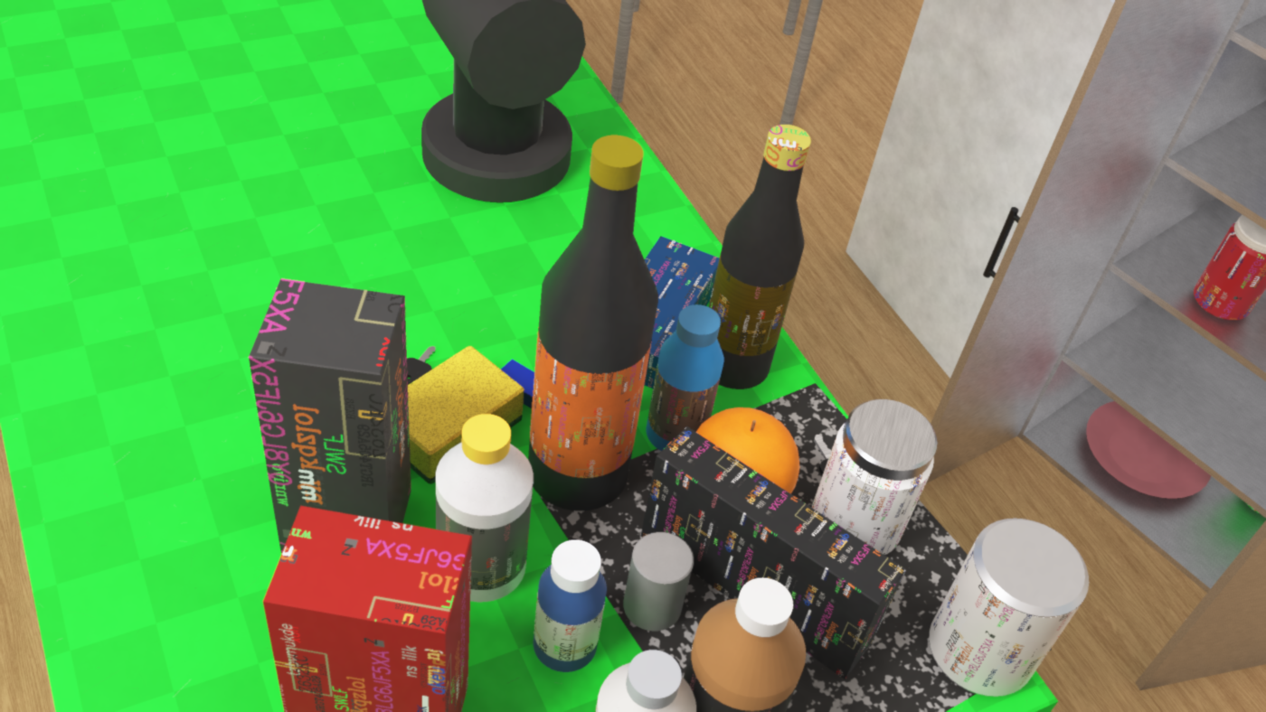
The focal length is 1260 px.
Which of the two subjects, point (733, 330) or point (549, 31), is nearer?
point (733, 330)

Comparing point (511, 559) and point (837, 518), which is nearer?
point (511, 559)

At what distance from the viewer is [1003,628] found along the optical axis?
0.796 m

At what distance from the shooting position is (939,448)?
206.2 cm

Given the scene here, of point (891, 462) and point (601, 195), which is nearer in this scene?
point (601, 195)

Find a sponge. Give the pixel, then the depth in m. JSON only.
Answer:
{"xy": [455, 404], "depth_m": 0.933}

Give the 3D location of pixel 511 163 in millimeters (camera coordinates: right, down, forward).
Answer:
(-109, -173, 1135)

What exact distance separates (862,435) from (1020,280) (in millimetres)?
1030

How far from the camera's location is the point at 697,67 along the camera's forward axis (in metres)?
2.919

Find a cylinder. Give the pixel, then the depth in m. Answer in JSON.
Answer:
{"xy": [657, 581], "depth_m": 0.819}

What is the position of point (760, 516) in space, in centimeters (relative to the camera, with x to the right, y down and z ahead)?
(8.3, 10.4, 82.1)

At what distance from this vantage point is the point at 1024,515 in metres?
2.119

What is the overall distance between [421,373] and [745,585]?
0.387 m

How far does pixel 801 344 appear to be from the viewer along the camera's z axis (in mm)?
2338

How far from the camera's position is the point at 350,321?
75.5cm

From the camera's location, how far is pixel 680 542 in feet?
2.760

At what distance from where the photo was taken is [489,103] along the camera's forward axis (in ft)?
3.511

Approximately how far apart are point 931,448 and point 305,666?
0.430 m

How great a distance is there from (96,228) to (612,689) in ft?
2.093
